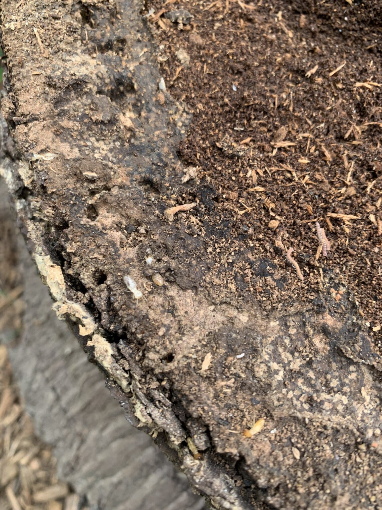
Prompt: Please compute the straight-line distance between the pink millipede located at (x=294, y=264) and the wood chip located at (x=51, y=493). A rough figure will do. Reply in plain English.
Response: The 3D distance between the pink millipede located at (x=294, y=264) and the wood chip located at (x=51, y=493) comes to 35 cm.

Prompt: How far from the camera would you say the wood shaving located at (x=178, y=209) is? A rough figure will do. Reply in plain English.
Response: The range from the camera to the wood shaving located at (x=178, y=209) is 28 cm.

Prompt: How far is it from pixel (x=58, y=292) over to the wood shaving located at (x=178, y=209)? A rough figure will do. Reply in plain English.
Response: The Euclidean distance from pixel (x=58, y=292) to the wood shaving located at (x=178, y=209) measures 8 cm.

Prompt: How far away from the viewer does the segmented millipede located at (x=322, y=239) sit? A rough figure will do. Reply in plain English.
Response: Measured from the camera, the segmented millipede located at (x=322, y=239) is 28 cm away.

Prompt: Relative to the pink millipede located at (x=294, y=264), how far back does the wood chip located at (x=51, y=493) sit? A rough figure will do. Reply in plain English.
Response: Relative to the pink millipede located at (x=294, y=264), the wood chip located at (x=51, y=493) is further back by 19 cm.

Prompt: Report the depth value at pixel (x=58, y=292). A rough figure will do. Reply in plain English.
Response: Looking through the camera, pixel (x=58, y=292) is about 26 cm away.

Prompt: Has pixel (x=353, y=265) got more than 10 cm of space between it and the camera? True or false?
Response: true

